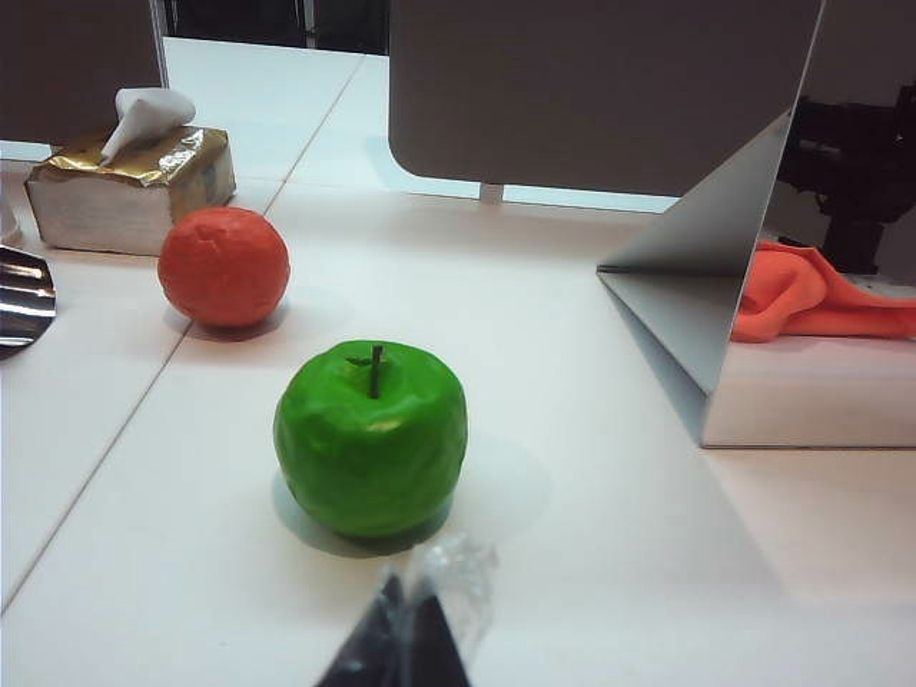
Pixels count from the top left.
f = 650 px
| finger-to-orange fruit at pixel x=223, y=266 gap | 12.1 in. |
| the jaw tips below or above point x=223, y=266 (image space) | Below. |
